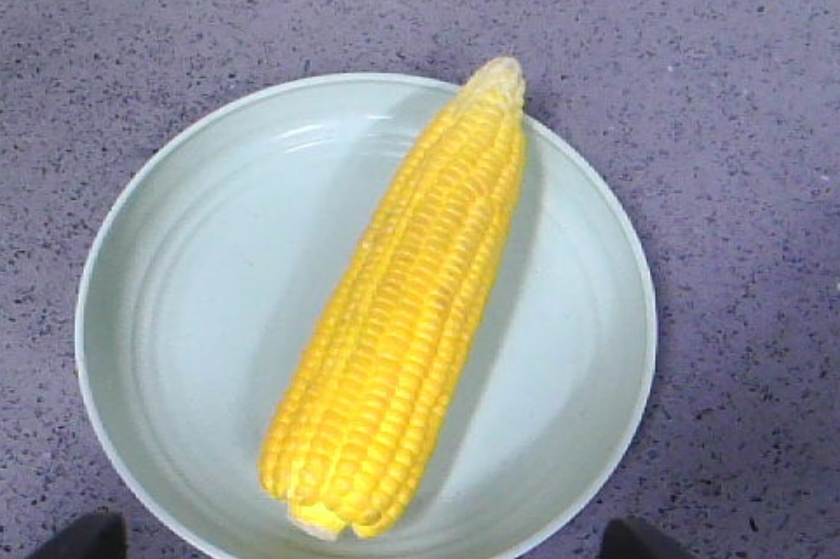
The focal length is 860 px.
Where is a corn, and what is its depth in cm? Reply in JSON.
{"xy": [358, 418], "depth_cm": 25.4}
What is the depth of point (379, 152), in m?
0.338
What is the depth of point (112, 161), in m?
0.350
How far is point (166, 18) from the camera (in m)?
0.379
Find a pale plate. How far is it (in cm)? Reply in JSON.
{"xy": [222, 248], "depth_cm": 32.4}
